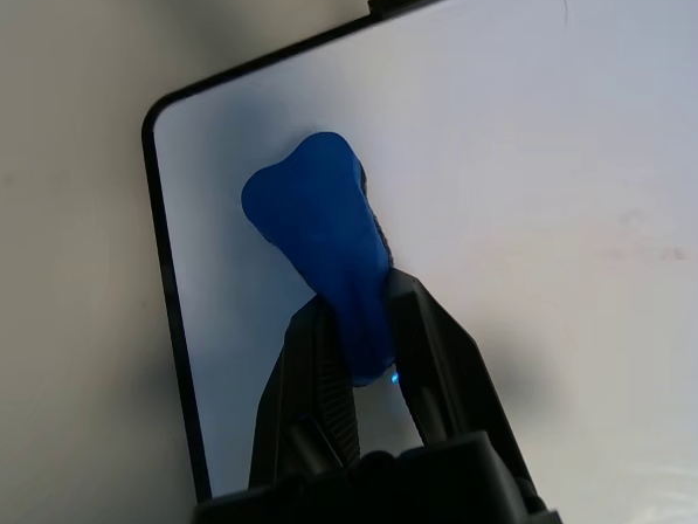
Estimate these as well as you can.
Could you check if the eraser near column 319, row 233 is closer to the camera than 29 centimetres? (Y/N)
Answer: Y
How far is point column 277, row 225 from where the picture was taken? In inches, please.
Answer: 5.5 inches
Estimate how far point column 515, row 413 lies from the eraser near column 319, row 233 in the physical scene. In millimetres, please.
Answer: 85 millimetres
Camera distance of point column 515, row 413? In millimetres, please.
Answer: 147 millimetres
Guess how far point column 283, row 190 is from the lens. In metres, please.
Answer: 0.139 metres
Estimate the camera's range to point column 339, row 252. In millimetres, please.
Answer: 130 millimetres
